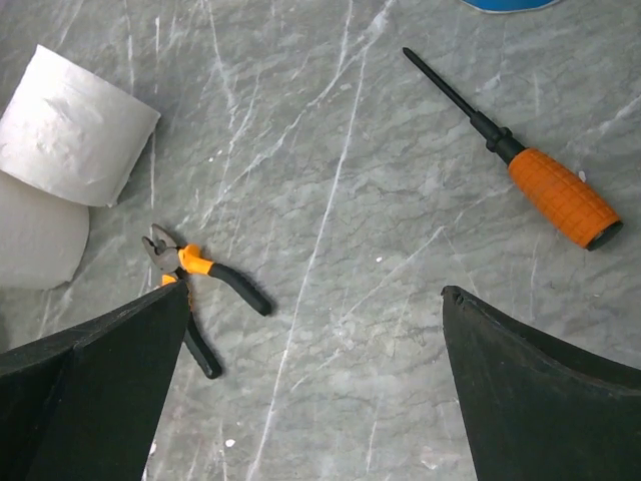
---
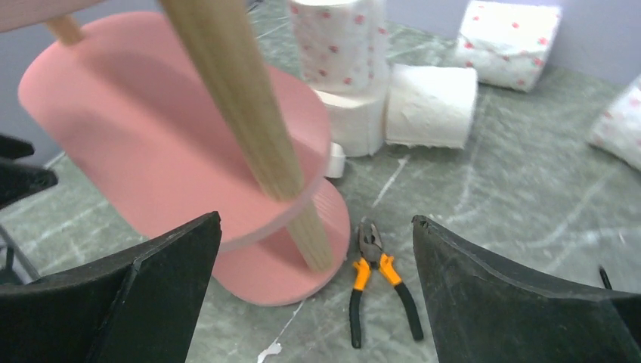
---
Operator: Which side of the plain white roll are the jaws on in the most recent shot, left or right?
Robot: left
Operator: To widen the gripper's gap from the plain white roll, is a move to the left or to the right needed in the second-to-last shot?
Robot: right
